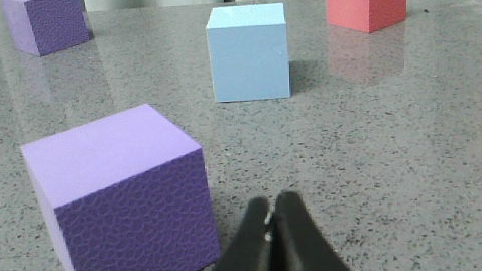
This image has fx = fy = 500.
Query: What's the range from the camera to the medium blue block at pixel (247, 33) (cm)?
Result: 37 cm.
Query: Left or right: which way must the jaws travel to line up with the medium blue block at pixel (247, 33)?
Result: Left.
